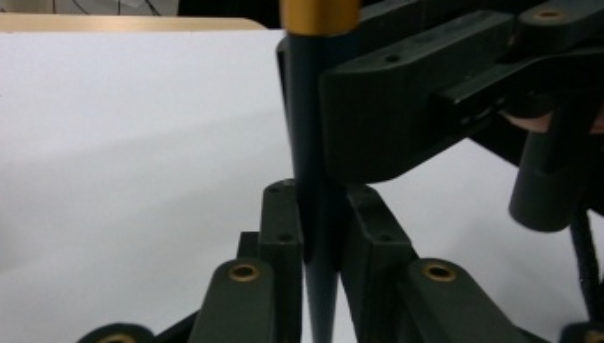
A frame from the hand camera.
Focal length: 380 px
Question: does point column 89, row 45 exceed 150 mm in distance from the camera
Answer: yes

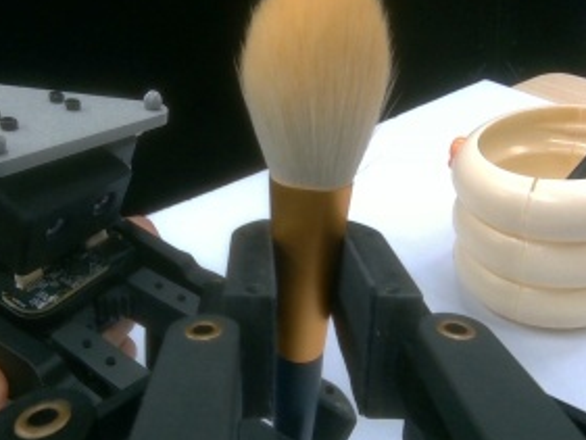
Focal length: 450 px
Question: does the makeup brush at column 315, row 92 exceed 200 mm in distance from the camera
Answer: no

